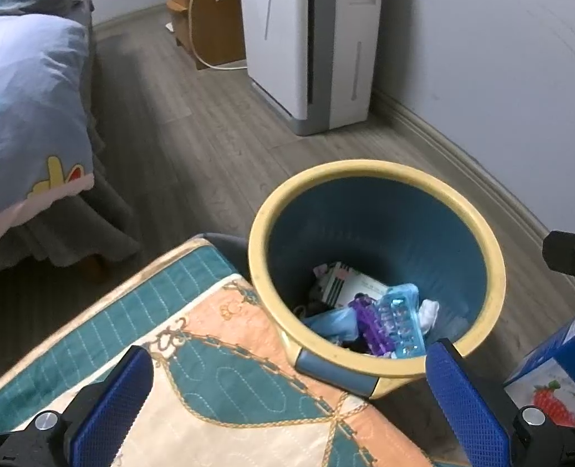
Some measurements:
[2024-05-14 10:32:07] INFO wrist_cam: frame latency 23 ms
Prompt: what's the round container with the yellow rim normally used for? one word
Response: Trash

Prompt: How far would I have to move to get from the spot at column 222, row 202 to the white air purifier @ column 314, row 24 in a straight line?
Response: ~45.2 cm

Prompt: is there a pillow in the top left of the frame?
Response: Yes, there's a light blue pillow at the top left.

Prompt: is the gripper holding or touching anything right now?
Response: No, the gripper is open and doesn't appear to be holding anything.

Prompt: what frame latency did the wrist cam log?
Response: 23 ms

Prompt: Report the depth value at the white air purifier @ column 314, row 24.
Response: ~65.9 cm

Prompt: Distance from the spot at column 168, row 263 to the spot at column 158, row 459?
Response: ~19.5 cm

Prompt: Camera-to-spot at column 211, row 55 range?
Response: ~120.6 cm

